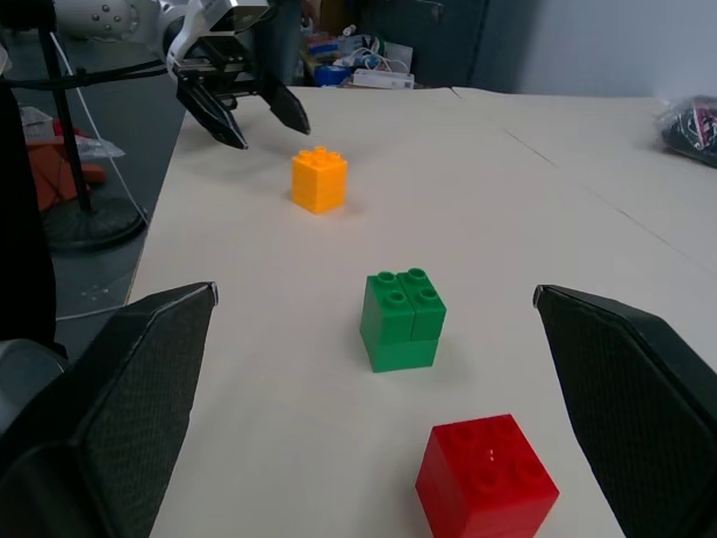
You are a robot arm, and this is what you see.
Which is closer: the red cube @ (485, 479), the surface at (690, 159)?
The red cube @ (485, 479).
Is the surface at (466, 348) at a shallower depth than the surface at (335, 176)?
Yep.
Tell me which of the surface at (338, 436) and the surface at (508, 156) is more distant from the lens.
The surface at (508, 156).
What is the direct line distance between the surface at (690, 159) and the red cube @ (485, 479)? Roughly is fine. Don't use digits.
Five hundred eighty-nine millimetres.
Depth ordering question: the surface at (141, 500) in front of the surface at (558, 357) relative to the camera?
Yep.
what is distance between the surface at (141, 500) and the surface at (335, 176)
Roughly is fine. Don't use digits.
Two hundred ninety-nine millimetres.
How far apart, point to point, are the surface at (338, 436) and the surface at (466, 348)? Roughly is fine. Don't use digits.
Eighty-nine millimetres.
